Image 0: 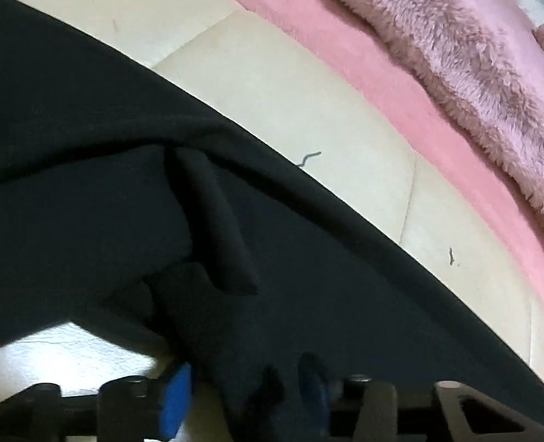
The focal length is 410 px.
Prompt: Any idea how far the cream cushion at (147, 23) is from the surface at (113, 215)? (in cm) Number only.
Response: 16.2

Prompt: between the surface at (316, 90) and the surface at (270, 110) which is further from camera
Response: surface at (316, 90)

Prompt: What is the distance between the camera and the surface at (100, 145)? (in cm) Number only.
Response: 15.9

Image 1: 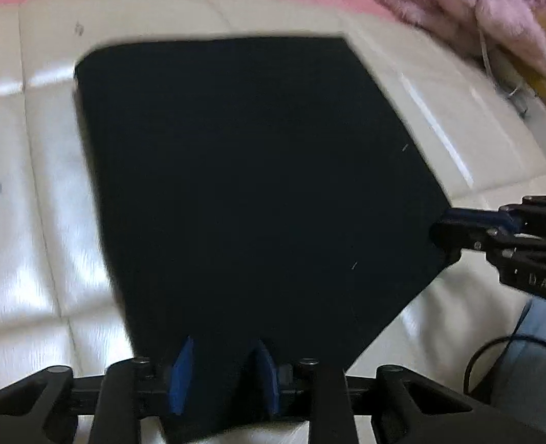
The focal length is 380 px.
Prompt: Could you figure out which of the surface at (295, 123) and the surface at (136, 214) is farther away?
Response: surface at (295, 123)

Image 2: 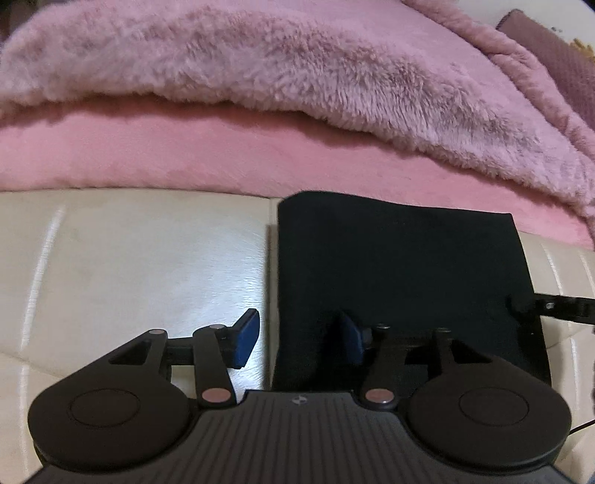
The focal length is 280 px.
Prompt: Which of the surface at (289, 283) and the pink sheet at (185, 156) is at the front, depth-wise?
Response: surface at (289, 283)

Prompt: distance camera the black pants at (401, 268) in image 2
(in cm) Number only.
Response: 17.4

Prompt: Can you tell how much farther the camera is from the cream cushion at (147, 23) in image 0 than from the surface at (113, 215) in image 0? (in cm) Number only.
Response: 9.3

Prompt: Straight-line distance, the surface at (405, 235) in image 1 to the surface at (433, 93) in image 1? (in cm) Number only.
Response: 29.2

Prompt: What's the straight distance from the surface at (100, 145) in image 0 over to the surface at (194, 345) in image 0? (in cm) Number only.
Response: 9.1

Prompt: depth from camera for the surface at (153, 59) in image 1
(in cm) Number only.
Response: 23.3

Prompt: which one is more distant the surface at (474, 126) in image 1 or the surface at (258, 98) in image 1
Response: surface at (474, 126) in image 1

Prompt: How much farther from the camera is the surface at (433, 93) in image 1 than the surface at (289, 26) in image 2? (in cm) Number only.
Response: 26.8

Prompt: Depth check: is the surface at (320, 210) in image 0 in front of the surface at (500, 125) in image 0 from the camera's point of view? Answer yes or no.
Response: Yes

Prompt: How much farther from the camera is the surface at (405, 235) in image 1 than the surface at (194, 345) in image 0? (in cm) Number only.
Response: 10.1

